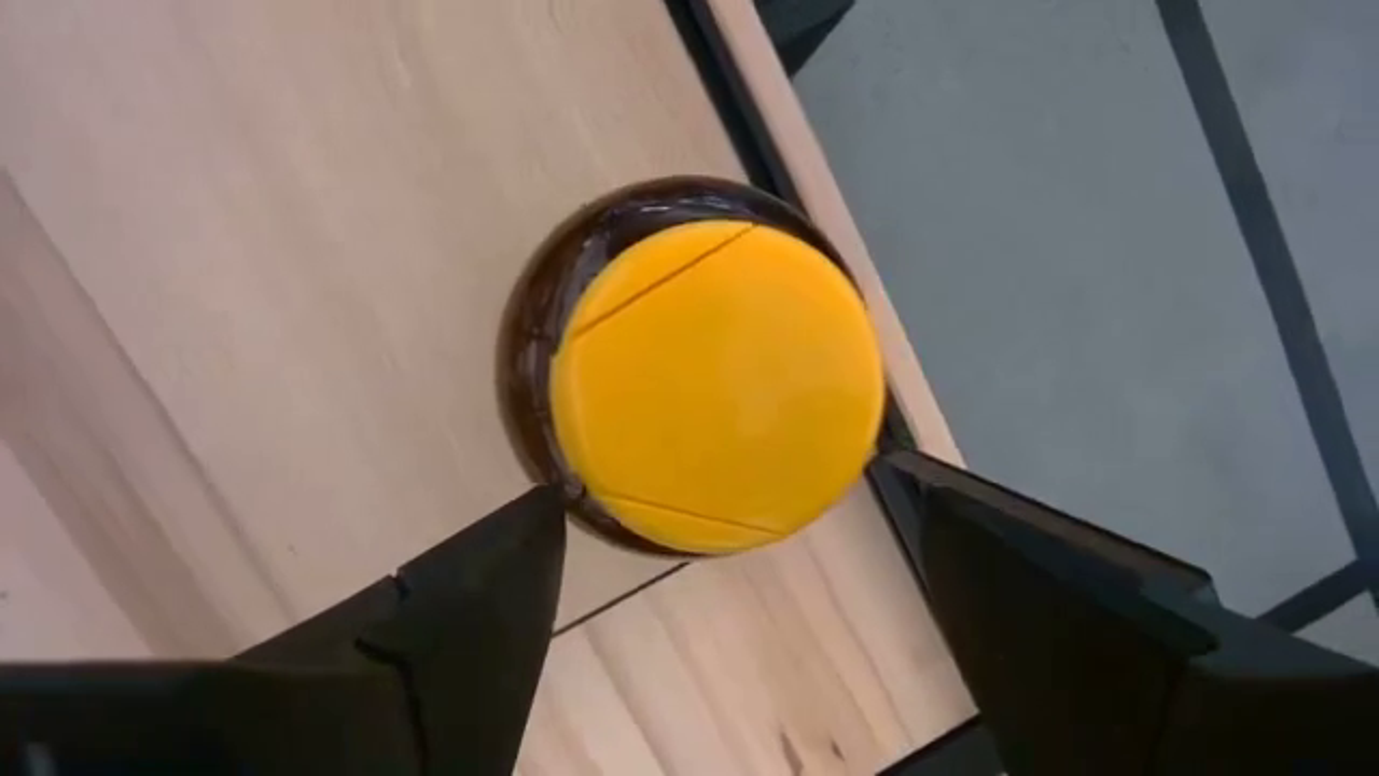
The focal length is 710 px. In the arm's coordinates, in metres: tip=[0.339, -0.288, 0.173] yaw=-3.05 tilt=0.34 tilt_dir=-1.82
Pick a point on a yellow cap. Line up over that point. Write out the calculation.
Yellow cap: at (720, 384)
Where the gripper would land: (751, 510)
Gap right in the image ≈ -0.007 m
Gap up in the image ≈ 0.020 m
Image right, in the arm's axes = (cos(yaw), sin(yaw)) = (cos(-3.05), sin(-3.05)) = (-0.996, -0.091)
Image up, in the arm's axes = (-sin(yaw), cos(yaw)) = (0.091, -0.996)
Move = gap right × image right + gap up × image up = -0.007 × (-0.996, -0.091) + 0.020 × (0.091, -0.996) = (0.009, -0.019) m
Goal = tip + move = (0.339, -0.288) + (0.009, -0.019) = (0.348, -0.307) m
Length of the move = √(0.009² + (-0.019)²) = 0.021 m
Lined up to begin with (within 0.02 m)? 0.021 ≥ 0.02, so no
